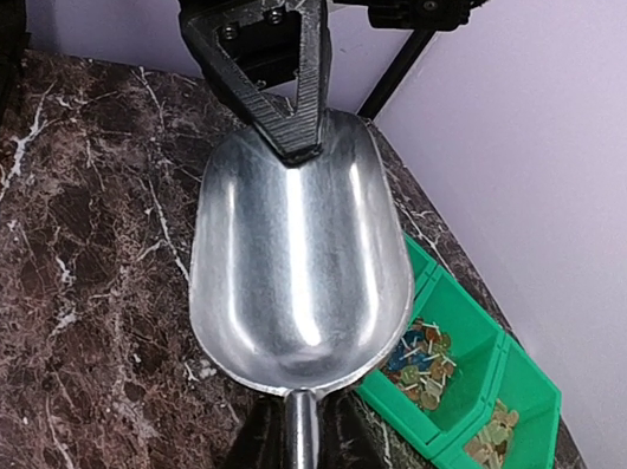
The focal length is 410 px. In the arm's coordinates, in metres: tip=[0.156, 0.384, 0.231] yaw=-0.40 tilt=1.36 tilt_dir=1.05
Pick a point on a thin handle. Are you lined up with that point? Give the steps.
Thin handle: at (302, 418)
Where the gripper would land, going straight down: below the image
Offset right in the image ~ -0.007 m
Offset up in the image ~ -0.007 m (measured parallel to the ground, though from here the point appears above the landing spot)
Image right, in the arm's axes = (cos(yaw), sin(yaw)) = (cos(-0.40), sin(-0.40)) = (0.921, -0.389)
Image up, in the arm's axes = (-sin(yaw), cos(yaw)) = (0.389, 0.921)
Move = offset right * image right + offset up * image up = -0.007 * (0.921, -0.389) + (-0.007) * (0.389, 0.921) = (-0.009, -0.004) m
New position = tip + move = (0.156, 0.384) + (-0.009, -0.004) = (0.147, 0.380) m
Distance to move = sqrt((-0.009)**2 + (-0.004)**2) = 0.010 m
Lined up (within 0.02 m)? 0.010 < 0.02, so yes
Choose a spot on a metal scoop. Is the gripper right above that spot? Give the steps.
Metal scoop: at (302, 278)
Where the gripper would land, going straight down: below the image
Offset right in the image ~ 0.000 m
Offset up in the image ~ 0.044 m
Image right, in the arm's axes = (cos(yaw), sin(yaw)) = (cos(-0.40), sin(-0.40)) = (0.921, -0.389)
Image up, in the arm's axes = (-sin(yaw), cos(yaw)) = (0.389, 0.921)
Move = offset right * image right + offset up * image up = 0.000 * (0.921, -0.389) + 0.044 * (0.389, 0.921) = (0.017, 0.041) m
New position = tip + move = (0.156, 0.384) + (0.017, 0.041) = (0.173, 0.425) m
Distance to move = sqrt(0.017**2 + 0.041**2) = 0.044 m
Lined up (within 0.02 m)? 0.044 >= 0.02, so no
